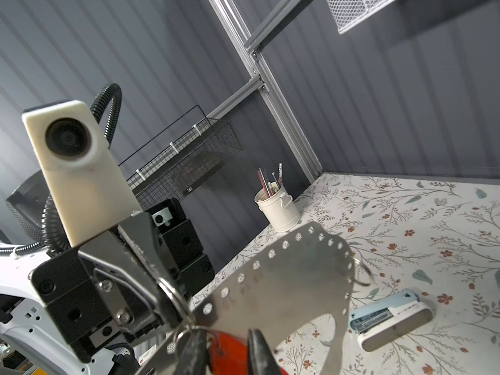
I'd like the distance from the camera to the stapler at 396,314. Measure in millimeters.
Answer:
341 millimeters
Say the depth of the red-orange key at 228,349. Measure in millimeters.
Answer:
94 millimeters
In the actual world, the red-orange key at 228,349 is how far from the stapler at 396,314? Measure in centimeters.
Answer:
35.6 centimeters
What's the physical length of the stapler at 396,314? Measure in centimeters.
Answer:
9.4 centimeters
